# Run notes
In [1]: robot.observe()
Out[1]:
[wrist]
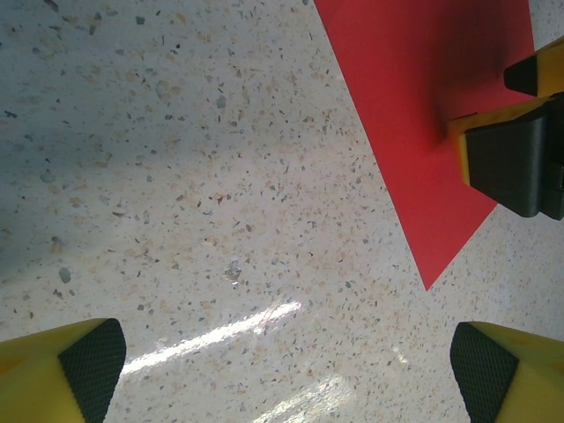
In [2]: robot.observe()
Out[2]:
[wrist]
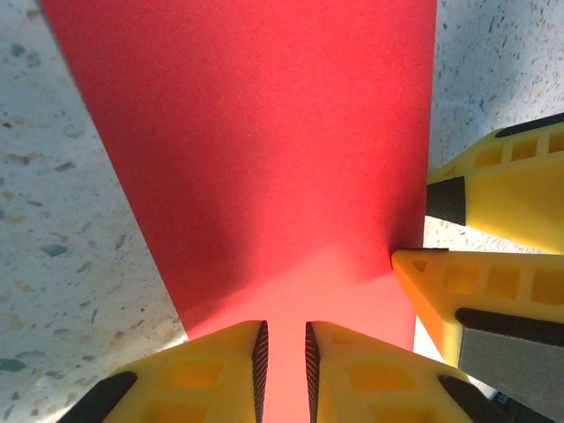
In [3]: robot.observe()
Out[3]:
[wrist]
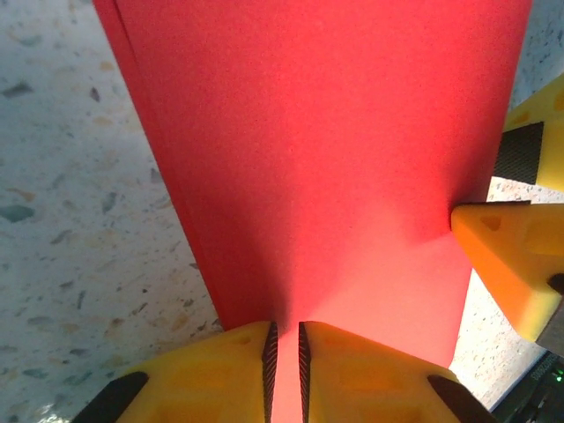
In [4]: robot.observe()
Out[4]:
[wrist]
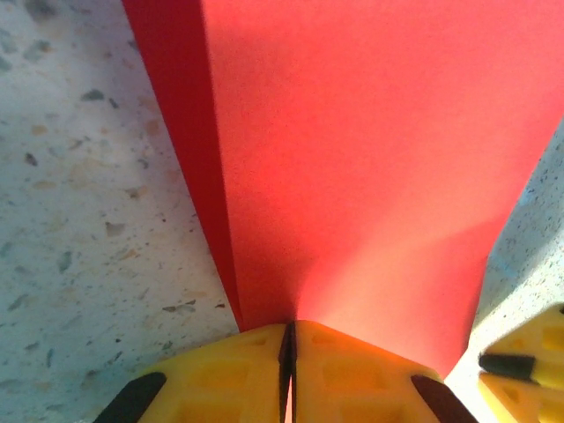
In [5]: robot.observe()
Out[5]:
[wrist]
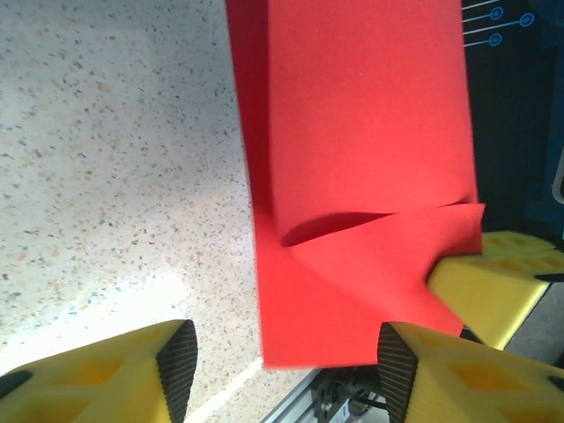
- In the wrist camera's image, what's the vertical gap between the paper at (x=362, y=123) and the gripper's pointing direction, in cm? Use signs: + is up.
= 4.5
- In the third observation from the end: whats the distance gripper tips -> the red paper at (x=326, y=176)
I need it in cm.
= 4.5
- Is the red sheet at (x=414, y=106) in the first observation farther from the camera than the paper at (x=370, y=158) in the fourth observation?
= Yes
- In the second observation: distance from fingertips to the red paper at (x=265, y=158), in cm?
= 4.9
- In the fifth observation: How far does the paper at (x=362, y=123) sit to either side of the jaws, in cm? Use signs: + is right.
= 2.6
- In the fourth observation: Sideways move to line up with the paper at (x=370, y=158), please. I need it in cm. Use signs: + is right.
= 1.9
